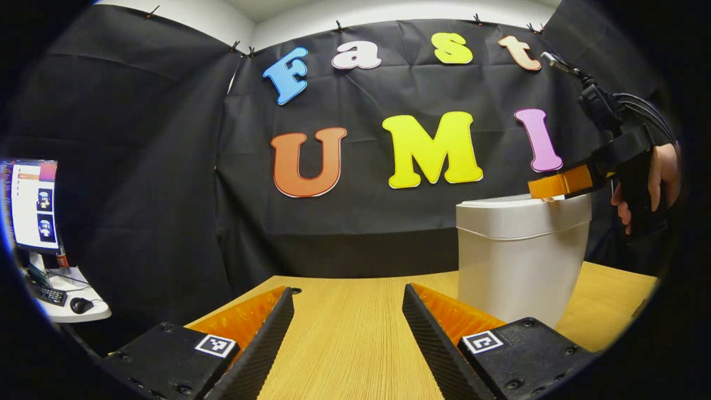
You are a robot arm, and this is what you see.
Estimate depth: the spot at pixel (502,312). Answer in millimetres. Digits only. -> 230
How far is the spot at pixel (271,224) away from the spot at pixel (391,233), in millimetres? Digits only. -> 455
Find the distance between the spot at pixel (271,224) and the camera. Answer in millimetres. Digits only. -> 839
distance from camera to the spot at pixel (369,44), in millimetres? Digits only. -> 855
